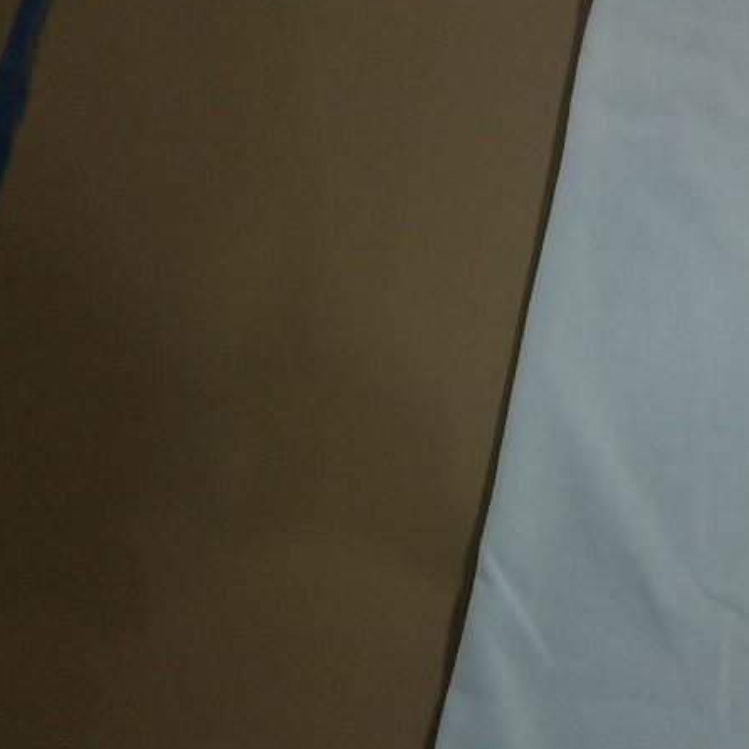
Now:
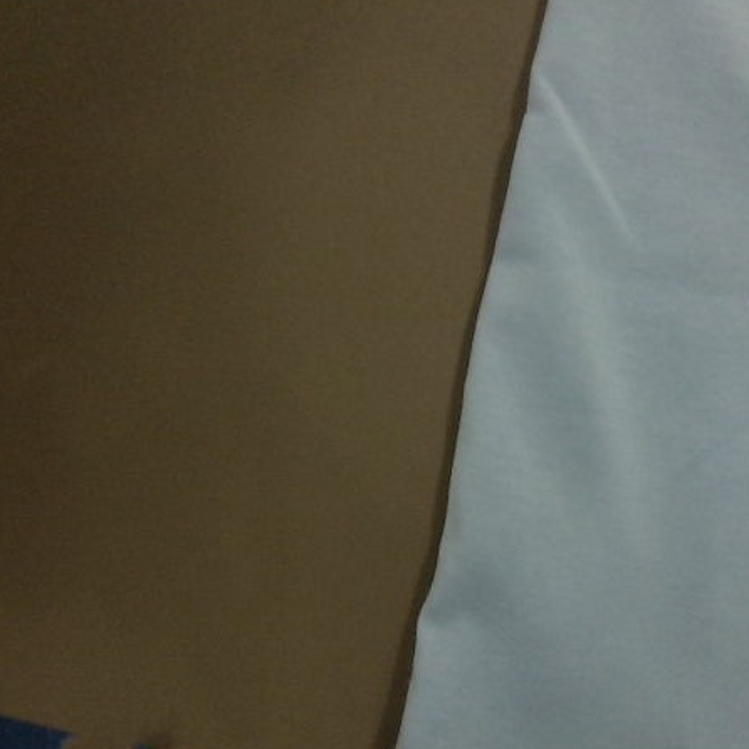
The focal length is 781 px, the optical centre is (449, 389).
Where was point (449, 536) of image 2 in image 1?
out of view
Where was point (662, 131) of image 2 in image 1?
[573, 585]
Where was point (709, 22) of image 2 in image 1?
[607, 502]
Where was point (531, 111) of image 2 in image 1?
[479, 580]
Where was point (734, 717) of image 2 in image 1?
out of view
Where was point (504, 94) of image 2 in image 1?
[459, 563]
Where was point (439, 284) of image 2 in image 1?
[410, 711]
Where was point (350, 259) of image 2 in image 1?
[342, 697]
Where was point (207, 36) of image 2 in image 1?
[228, 526]
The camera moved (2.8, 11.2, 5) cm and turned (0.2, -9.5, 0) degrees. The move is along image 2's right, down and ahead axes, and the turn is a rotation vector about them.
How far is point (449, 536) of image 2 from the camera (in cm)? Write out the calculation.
Match in image 1: out of view, so can't triangulate
Depth by eye ≈ 16.4 cm
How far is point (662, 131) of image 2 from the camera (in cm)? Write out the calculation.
Match in image 1: (573, 585)
Lens distortion: small
Corrected for the turn = (573, 585) rotated by (-0.2, 9.5, 0) degrees = (711, 596)
Parallax in y = 596 - 131 = 465 px
Pixels from centre = 596 - 389 = 207 px
Depth = (focal length · move down - pixels from centre · move ahead) / parallax = (781 · 11.2 - 207 · 5) / 465 = (8747.2 - 1035) / 465 = 7712.2 / 465 = 16.6 cm
